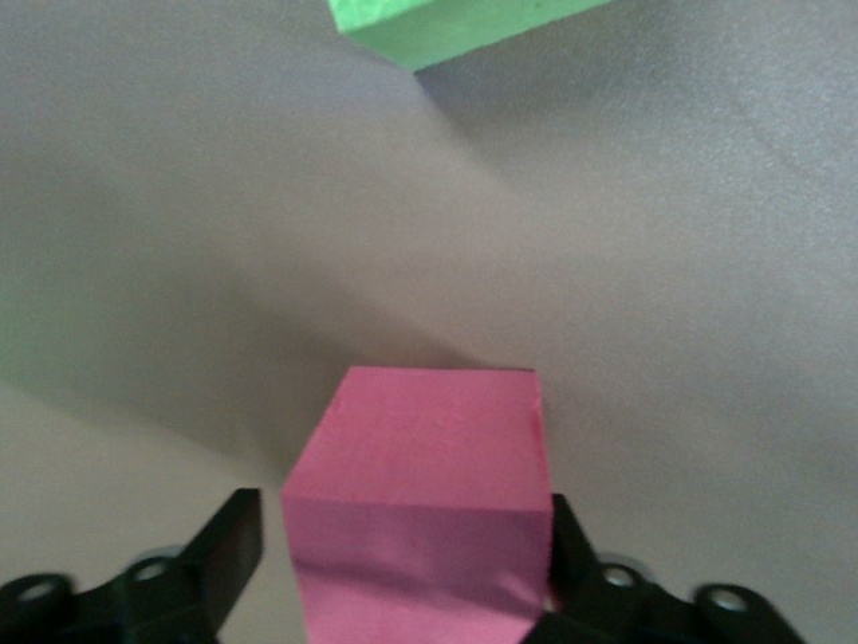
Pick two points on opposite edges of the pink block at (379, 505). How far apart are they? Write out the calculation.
Physical span ≈ 5.6 cm
Endpoints: (282, 505), (550, 505)
Span in the image = 550 - 282 = 268 px
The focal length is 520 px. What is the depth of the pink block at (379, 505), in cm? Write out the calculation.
Distance = focal length · physical span / span in the image = 520 · 5.6 / 268 = 10.9 cm
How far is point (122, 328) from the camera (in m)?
0.170
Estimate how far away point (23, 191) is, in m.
0.155
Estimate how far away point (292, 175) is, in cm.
14.4
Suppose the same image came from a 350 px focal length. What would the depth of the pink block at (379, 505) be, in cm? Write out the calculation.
Distance = focal length · physical span / span in the image = 350 · 5.6 / 268 = 7.3 cm
